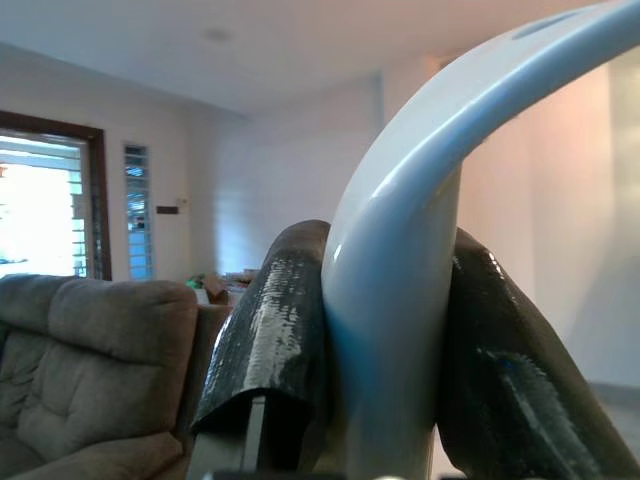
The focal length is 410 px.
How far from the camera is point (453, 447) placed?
0.212 ft

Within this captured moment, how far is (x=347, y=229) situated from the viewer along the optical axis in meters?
0.060

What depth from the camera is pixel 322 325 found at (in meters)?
0.061

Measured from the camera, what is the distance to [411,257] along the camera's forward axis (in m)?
0.057

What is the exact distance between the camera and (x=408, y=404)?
6.6 centimetres

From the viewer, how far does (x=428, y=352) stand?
6.4cm

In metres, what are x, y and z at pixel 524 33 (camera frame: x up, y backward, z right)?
(0.034, -0.068, 0.035)

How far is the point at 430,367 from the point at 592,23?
5.8cm

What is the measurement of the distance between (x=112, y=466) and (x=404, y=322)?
1.089 metres

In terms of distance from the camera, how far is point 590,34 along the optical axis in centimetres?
6.0

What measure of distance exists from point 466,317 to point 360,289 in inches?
0.69

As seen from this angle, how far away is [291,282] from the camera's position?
0.064 m

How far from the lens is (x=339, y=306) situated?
0.200 ft

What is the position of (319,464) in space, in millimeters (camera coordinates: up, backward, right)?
(-39, -69, 0)

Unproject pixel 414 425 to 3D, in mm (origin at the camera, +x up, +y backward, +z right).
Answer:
(-32, -68, 16)

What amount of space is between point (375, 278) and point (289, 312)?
0.013 m
